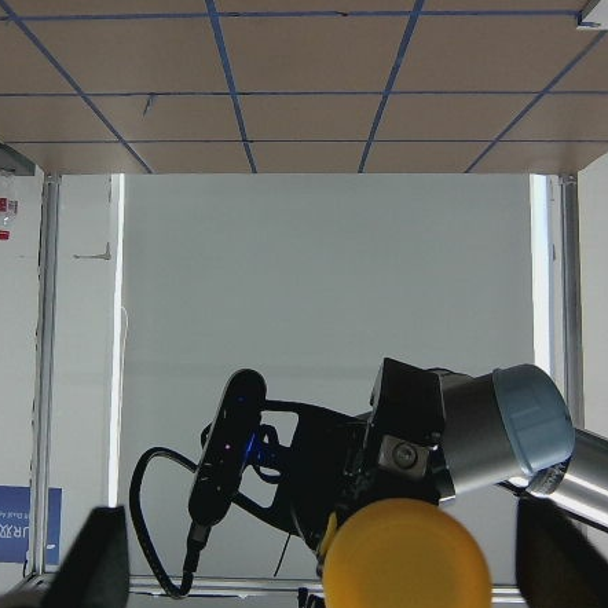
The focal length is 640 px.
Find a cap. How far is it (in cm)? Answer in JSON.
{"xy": [406, 557], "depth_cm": 18.2}
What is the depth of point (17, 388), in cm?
257.6
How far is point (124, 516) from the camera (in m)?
0.148
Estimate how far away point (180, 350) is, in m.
2.594
